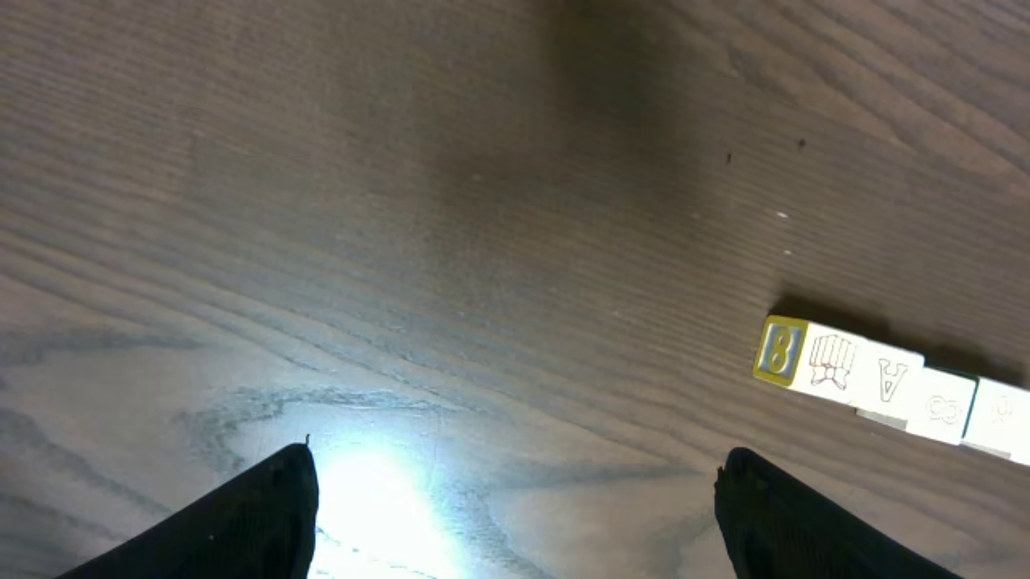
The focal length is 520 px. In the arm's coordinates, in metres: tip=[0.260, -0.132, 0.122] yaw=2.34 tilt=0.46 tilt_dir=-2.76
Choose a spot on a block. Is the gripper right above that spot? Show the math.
Block: at (1000, 415)
Going straight down, the gripper lands at: (458, 358)
Offset right in the image ≈ 0.245 m
Offset up in the image ≈ -0.026 m
Image right, in the arm's axes = (cos(yaw), sin(yaw)) = (cos(2.34), sin(2.34)) = (-0.696, 0.718)
Image up, in the arm's axes = (-sin(yaw), cos(yaw)) = (-0.718, -0.696)
Move = offset right × image right + offset up × image up = 0.245 × (-0.696, 0.718) + (-0.026) × (-0.718, -0.696) = (-0.152, 0.194) m
New position = tip + move = (0.260, -0.132) + (-0.152, 0.194) = (0.108, 0.062) m
Length of the move = √((-0.152)² + 0.194²) = 0.246 m
Lined up (within 0.02 m)? 0.246 ≥ 0.02, so no
